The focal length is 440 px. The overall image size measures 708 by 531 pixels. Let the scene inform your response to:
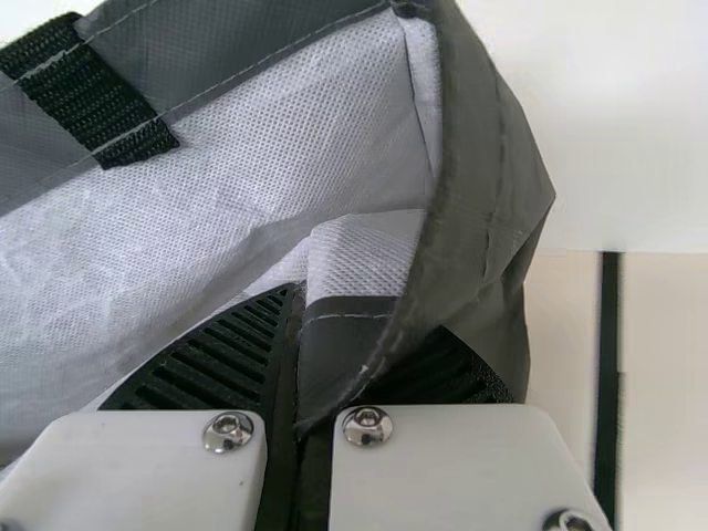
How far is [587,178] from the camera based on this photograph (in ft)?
1.095

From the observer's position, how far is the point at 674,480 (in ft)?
1.023

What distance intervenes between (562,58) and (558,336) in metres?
0.241

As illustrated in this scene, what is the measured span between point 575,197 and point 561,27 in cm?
15.6

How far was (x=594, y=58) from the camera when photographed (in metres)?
0.248

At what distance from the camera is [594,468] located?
334 mm

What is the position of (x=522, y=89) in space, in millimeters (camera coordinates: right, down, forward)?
(109, -114, 280)

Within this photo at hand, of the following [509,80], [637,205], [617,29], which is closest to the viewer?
[617,29]

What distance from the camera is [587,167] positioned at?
323 mm

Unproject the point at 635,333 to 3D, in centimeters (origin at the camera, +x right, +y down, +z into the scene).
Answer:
(24.0, 5.9, 36.8)

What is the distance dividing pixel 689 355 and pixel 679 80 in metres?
0.220

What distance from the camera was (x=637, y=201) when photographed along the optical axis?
0.340 m

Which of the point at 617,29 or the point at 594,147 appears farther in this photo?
the point at 594,147

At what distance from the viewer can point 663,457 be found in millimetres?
321

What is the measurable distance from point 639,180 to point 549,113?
95 mm

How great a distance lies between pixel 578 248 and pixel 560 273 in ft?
0.097

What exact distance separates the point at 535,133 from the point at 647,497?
27.7 centimetres

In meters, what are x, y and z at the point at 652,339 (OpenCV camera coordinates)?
(0.250, 0.062, 0.361)

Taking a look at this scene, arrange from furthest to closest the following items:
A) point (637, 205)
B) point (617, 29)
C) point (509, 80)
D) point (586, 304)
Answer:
point (586, 304), point (637, 205), point (509, 80), point (617, 29)

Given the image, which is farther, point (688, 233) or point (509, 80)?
point (688, 233)

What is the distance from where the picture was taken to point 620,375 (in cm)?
35.8

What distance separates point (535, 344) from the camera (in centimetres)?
39.8

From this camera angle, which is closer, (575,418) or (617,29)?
(617,29)
